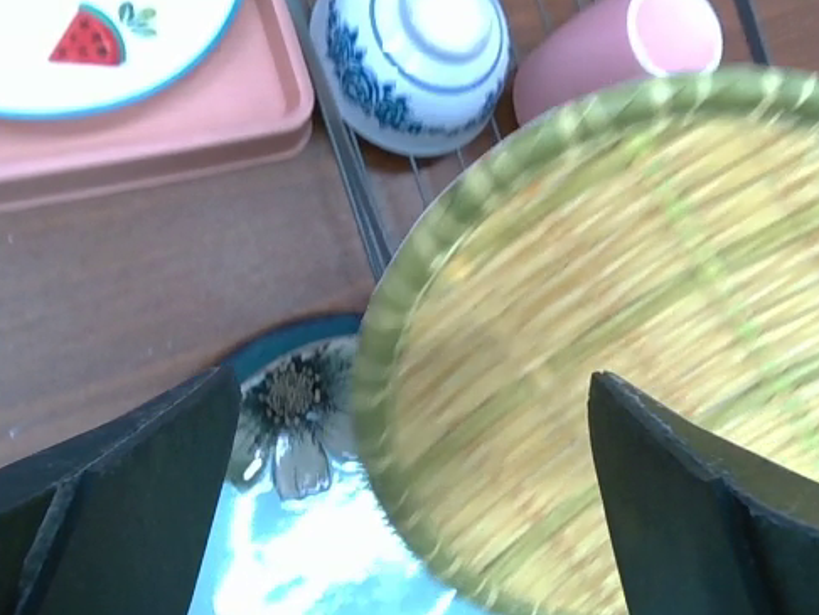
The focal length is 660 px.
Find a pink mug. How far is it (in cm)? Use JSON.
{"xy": [656, 27], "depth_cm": 32.0}
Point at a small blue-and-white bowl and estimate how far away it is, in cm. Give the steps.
Pixel: (408, 27)
Edges: (333, 84), (504, 18)
Size in pixels = √((504 − 333)² + (84 − 18)²) = 183 px
True size ≈ 9.8 cm
Depth = focal length × true size / size in pixels = 660 × 9.8 / 183 = 35.3 cm
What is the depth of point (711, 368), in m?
0.185
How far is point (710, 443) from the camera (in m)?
0.099
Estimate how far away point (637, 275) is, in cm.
17.2
